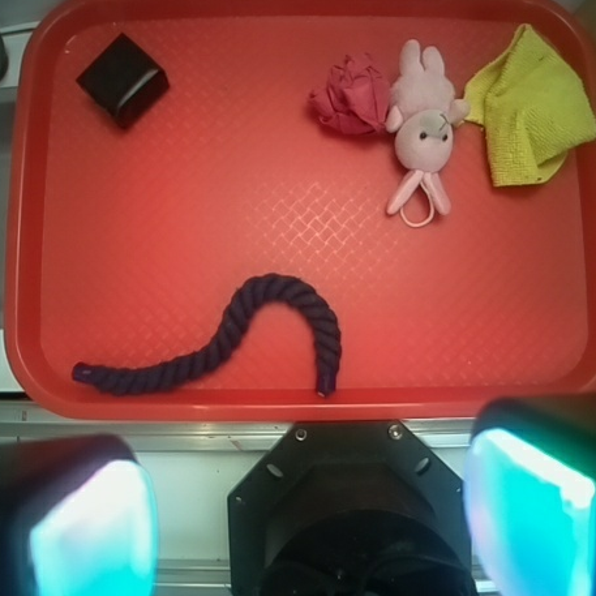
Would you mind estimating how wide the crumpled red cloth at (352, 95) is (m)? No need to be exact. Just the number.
0.05

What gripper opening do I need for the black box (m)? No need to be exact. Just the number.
0.04

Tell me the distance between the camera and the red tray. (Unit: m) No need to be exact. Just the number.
0.27

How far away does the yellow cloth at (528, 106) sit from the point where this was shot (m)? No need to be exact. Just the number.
0.26

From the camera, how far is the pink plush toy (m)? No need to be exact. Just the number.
0.26

